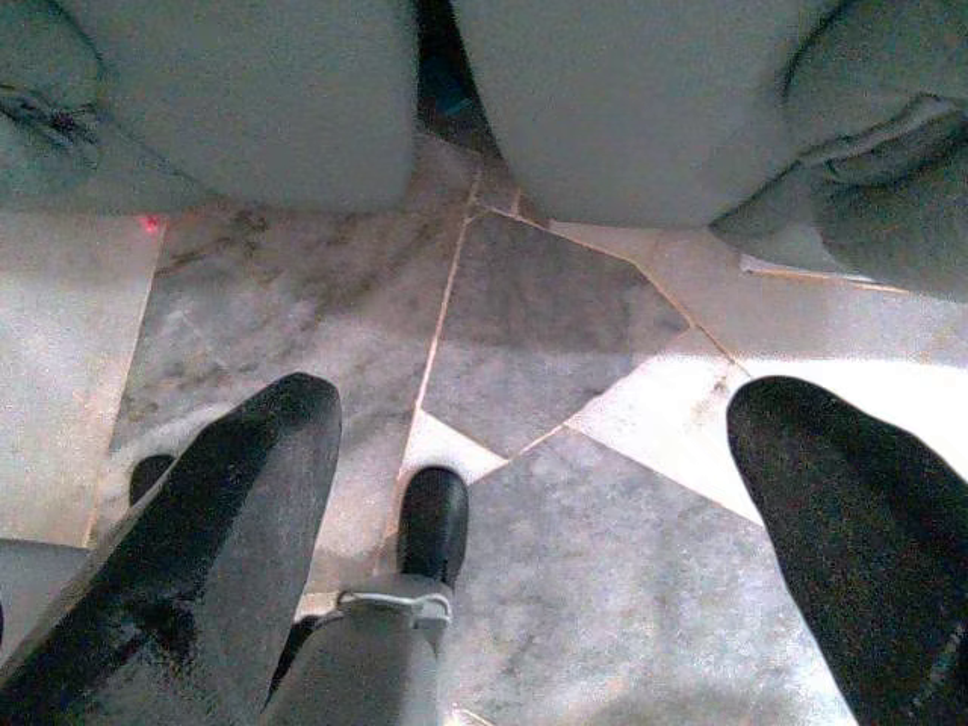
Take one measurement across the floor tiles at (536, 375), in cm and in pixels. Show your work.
True span: about 22.8 cm
Opposite edges: (506, 454), (587, 248)
Span in the image = sqrt((587 - 506)^2 + (454 - 248)^2) = 221 px
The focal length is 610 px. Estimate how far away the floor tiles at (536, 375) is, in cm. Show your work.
Depth = focal length * true span / span in the image = 610 * 22.8 / 221 = 62.9 cm
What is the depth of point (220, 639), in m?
0.06
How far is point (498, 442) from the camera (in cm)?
62.7
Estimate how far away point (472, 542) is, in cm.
62.5
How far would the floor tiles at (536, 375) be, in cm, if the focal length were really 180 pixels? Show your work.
Depth = focal length * true span / span in the image = 180 * 22.8 / 221 = 18.6 cm
